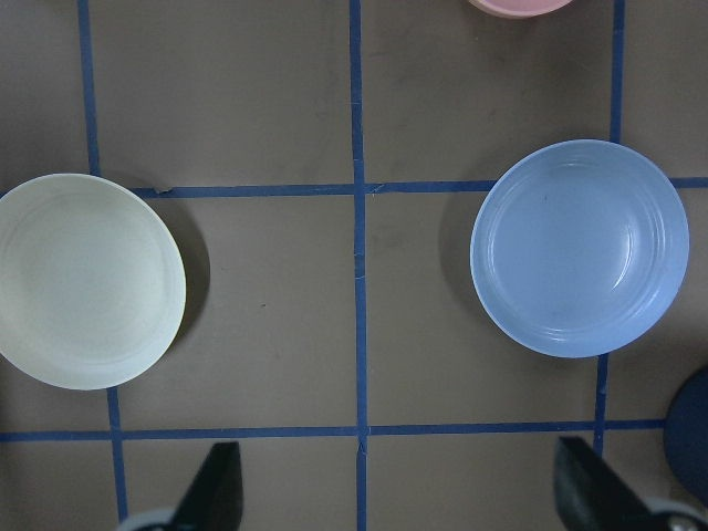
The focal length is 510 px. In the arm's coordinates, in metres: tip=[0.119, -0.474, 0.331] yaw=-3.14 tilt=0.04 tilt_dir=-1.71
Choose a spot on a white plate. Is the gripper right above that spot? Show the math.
White plate: at (94, 290)
Going straight down, the gripper lands at: (368, 299)
Gap right in the image ≈ -0.262 m
Gap up in the image ≈ 0.014 m
Image right, in the arm's axes = (cos(yaw), sin(yaw)) = (cos(-3.14), sin(-3.14)) = (-1.000, -0.002)
Image up, in the arm's axes = (-sin(yaw), cos(yaw)) = (0.002, -1.000)
Move = gap right × image right + gap up × image up = -0.262 × (-1.000, -0.002) + 0.014 × (0.002, -1.000) = (0.262, -0.013) m
Goal = tip + move = (0.119, -0.474) + (0.262, -0.013) = (0.381, -0.487) m
Length of the move = √(0.262² + (-0.013)²) = 0.262 m
Lined up (within 0.02 m)? 0.262 ≥ 0.02, so no
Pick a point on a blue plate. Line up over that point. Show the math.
Blue plate: at (579, 249)
Going straight down, the gripper lands at: (368, 299)
Gap right in the image ≈ 0.201 m
Gap up in the image ≈ 0.046 m
Image right, in the arm's axes = (cos(yaw), sin(yaw)) = (cos(-3.14), sin(-3.14)) = (-1.000, -0.002)
Image up, in the arm's axes = (-sin(yaw), cos(yaw)) = (0.002, -1.000)
Move = gap right × image right + gap up × image up = 0.201 × (-1.000, -0.002) + 0.046 × (0.002, -1.000) = (-0.201, -0.046) m
Goal = tip + move = (0.119, -0.474) + (-0.201, -0.046) = (-0.082, -0.520) m
Length of the move = √((-0.201)² + (-0.046)²) = 0.206 m
Lined up before moving (within 0.02 m)? 0.206 ≥ 0.02, so no
